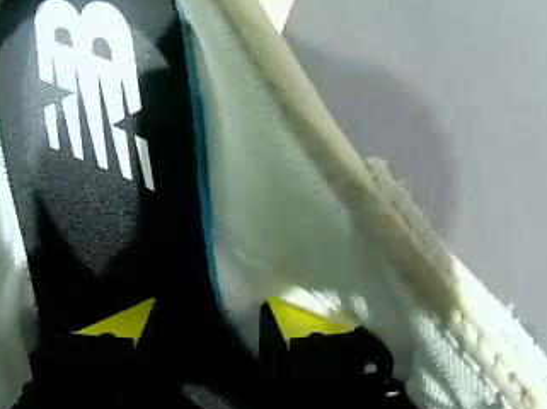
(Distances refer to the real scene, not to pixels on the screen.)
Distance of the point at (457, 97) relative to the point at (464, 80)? 1.1 centimeters
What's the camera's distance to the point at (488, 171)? 15.5 centimeters
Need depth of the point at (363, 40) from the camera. 13.9 centimeters
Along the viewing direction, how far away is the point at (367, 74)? 14.0 centimeters
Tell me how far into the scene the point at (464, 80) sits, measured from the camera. 15.0 centimeters
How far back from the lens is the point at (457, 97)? 15.0 centimeters
